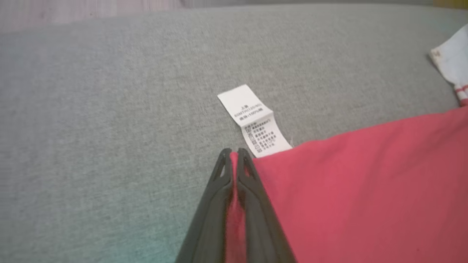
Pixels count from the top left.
required jaw opening for the white care label = 2.8cm
camera range to the white care label = 13.0cm
the white care label length = 5.8cm
